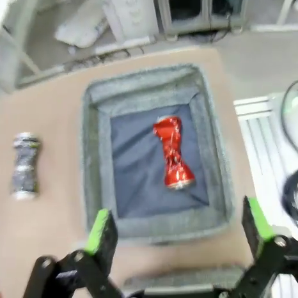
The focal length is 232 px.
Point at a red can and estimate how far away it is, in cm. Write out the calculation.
Pixel: (171, 151)
Edge pixels: (165, 116), (181, 187)
Apparent size = sqrt((181 - 165)**2 + (187 - 116)**2) = 73 px
Actual size ~ 12.1 cm
Depth = focal length * actual size / apparent size = 232 * 12.1 / 73 = 38.5 cm
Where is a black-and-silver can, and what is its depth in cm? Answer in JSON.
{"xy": [25, 165], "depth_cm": 40.2}
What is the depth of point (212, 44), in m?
1.524
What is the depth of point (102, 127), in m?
0.439
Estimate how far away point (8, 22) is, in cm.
146.1
